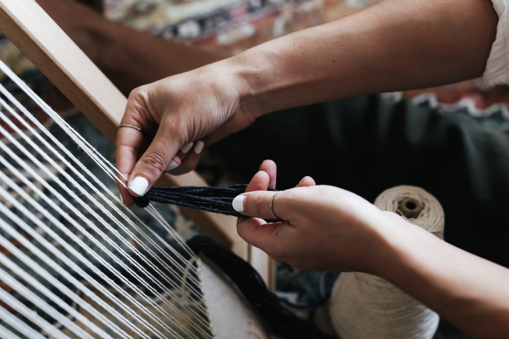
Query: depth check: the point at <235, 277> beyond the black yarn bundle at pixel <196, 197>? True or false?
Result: True
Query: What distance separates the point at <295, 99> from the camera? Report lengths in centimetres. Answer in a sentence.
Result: The depth of the point at <295, 99> is 48.4cm.
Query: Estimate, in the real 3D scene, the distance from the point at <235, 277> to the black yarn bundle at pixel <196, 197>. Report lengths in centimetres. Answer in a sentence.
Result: The distance from the point at <235, 277> to the black yarn bundle at pixel <196, 197> is 15.4cm.
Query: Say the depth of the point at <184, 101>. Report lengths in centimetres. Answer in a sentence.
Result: Looking through the camera, the point at <184, 101> is about 41.1cm away.
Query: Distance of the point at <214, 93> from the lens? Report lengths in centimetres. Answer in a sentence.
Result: The point at <214, 93> is at a depth of 42.5cm.
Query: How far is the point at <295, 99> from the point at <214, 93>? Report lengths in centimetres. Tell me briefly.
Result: Straight-line distance, the point at <295, 99> to the point at <214, 93>: 10.0cm.
